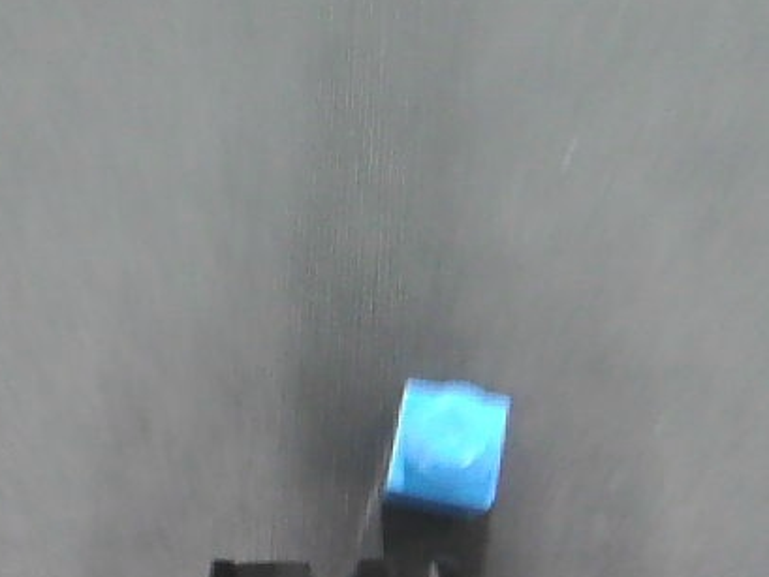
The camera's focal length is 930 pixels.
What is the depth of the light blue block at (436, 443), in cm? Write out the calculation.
Real size ≈ 3.3 cm
Edges: (396, 436), (501, 456)
Size in pixels = √((501 - 396)² + (456 - 436)²) = 107 px
Distance from the camera = focal length · real size / size in pixels = 930 · 3.3 / 107 = 28.7 cm
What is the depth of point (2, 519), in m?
0.31
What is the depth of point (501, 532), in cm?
30.5
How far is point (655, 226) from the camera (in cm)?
33.2
